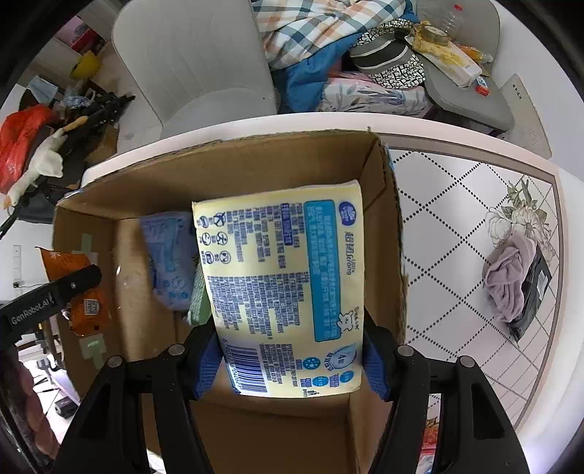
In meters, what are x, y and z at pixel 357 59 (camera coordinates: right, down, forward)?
(0.213, -0.592, 0.497)

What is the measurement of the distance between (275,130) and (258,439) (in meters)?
0.325

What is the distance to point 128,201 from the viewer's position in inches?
7.23

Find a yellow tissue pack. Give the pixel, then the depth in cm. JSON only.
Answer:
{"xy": [285, 276], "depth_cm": 8.3}

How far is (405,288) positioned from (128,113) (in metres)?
1.968

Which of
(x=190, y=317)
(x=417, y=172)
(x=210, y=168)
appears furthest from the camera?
(x=417, y=172)

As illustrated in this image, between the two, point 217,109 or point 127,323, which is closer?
point 127,323

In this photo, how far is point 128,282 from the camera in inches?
9.52

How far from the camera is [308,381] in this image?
0.092 metres

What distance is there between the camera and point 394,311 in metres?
0.106

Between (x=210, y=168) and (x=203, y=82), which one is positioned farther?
(x=203, y=82)

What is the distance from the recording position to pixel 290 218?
0.259ft

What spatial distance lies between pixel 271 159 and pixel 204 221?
0.072m

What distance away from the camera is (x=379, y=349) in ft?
0.257

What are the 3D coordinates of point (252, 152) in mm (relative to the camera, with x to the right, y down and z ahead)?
(-22, -56, 123)

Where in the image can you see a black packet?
(534, 291)

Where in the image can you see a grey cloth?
[507,280]

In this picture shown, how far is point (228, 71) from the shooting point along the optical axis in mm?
462

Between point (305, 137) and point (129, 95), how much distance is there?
2.099m

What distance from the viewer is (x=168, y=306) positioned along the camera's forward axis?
19.8 cm
